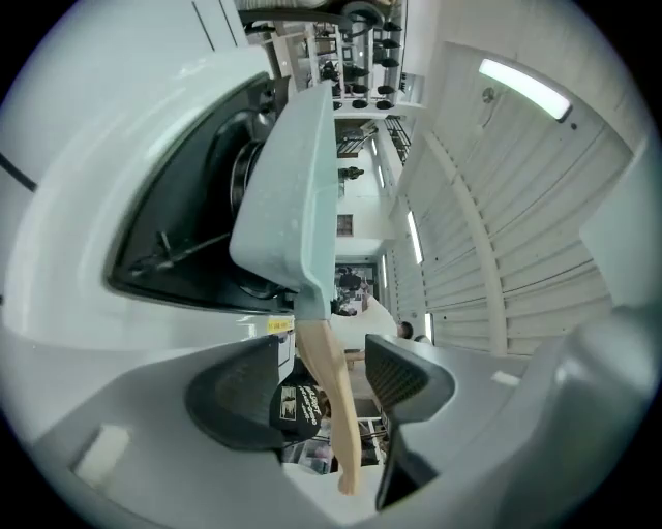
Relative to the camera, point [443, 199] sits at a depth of 2.56 meters.
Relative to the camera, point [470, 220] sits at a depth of 1.71 meters.
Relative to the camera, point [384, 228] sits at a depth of 5.29 meters.
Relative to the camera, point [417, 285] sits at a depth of 3.79 meters.
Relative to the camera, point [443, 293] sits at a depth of 2.64 meters.
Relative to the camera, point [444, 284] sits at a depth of 2.63 meters.
